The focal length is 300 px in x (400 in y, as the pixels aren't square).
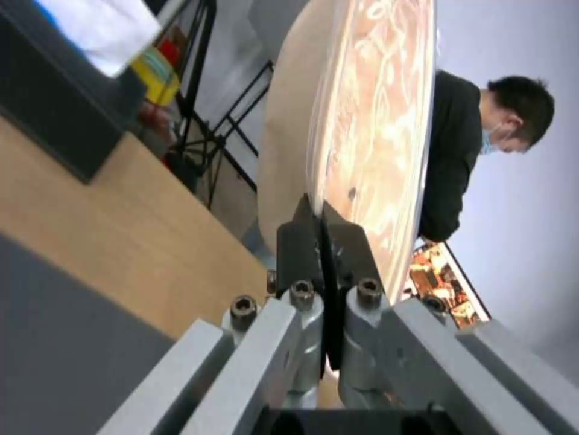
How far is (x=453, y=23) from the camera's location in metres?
2.482

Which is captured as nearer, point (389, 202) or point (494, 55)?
point (389, 202)

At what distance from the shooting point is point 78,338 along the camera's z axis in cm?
29.3

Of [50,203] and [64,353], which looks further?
[50,203]

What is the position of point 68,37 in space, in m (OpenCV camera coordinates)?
(-0.263, -0.164, 0.348)

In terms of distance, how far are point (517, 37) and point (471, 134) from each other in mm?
2266

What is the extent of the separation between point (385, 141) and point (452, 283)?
1.762m

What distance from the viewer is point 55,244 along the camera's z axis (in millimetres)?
318

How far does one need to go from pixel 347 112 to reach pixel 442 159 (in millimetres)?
971

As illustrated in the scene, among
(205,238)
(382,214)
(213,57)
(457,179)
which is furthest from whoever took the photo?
(213,57)

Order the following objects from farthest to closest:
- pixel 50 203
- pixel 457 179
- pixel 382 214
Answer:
pixel 457 179 → pixel 50 203 → pixel 382 214

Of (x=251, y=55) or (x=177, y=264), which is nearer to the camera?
(x=177, y=264)

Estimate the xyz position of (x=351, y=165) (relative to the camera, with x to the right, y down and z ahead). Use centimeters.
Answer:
(4.1, -2.7, 19.1)

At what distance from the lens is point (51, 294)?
29.3cm

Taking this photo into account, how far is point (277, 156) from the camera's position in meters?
0.171

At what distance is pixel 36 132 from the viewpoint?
33.2 centimetres

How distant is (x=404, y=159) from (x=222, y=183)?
2539 mm

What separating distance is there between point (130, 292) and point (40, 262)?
97mm

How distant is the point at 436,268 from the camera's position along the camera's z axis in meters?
1.745

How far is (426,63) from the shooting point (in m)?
0.198

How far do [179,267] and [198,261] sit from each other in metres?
0.047

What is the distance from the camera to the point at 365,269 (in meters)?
0.107

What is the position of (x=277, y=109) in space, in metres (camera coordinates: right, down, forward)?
(-0.006, -0.048, 0.171)
